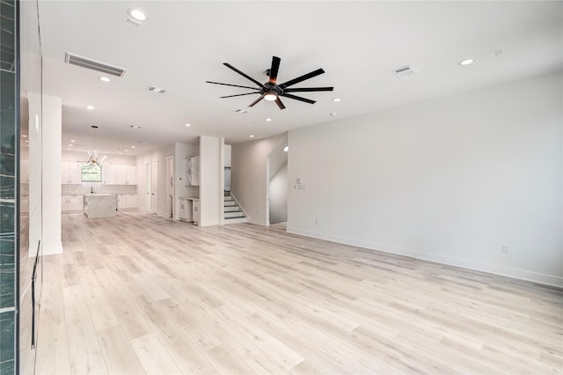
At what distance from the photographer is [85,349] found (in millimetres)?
2025

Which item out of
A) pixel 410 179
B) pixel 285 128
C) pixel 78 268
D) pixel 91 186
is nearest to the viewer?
pixel 78 268

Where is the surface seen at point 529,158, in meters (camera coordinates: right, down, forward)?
(3.66, -0.42, 3.71)

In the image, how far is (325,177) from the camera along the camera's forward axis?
6.40 m

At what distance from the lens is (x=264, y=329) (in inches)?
92.0

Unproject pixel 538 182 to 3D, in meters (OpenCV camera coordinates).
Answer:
(3.72, -0.07, 3.63)

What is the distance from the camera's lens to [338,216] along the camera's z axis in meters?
6.10

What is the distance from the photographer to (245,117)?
19.5ft

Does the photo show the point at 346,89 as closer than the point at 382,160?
Yes

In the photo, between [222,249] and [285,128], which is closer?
[222,249]

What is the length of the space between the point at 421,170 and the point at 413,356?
3624 millimetres

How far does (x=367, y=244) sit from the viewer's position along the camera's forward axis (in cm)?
552

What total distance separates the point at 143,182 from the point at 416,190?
12077 millimetres

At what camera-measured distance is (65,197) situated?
38.2 ft

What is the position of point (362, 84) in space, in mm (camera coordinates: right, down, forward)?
(1286, -1634, 3967)

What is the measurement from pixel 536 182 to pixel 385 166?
2.26 meters

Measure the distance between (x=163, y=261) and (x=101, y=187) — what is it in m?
11.1

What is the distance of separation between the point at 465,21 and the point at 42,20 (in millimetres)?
4127

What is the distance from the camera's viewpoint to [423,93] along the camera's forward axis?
4.37m

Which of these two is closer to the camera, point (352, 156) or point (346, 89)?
point (346, 89)

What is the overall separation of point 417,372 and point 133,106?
592 centimetres

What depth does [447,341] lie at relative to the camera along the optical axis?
2191mm

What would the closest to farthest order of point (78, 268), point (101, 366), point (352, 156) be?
point (101, 366), point (78, 268), point (352, 156)
